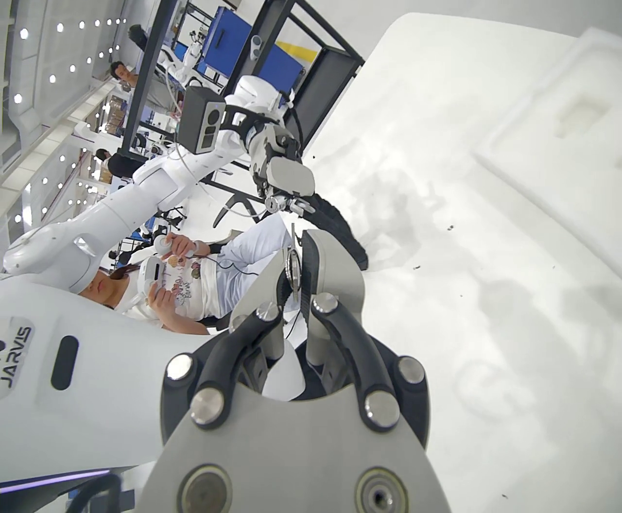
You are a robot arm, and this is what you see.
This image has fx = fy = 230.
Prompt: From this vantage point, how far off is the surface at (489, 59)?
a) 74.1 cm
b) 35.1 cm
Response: b

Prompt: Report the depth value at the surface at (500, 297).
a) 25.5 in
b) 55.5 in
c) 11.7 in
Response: c

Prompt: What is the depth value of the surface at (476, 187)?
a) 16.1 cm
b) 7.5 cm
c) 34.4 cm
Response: c

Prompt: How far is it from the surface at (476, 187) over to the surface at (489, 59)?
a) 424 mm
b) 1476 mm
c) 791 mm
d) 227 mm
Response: d

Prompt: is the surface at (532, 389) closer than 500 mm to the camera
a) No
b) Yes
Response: b

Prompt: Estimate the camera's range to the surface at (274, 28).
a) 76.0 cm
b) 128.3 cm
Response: a

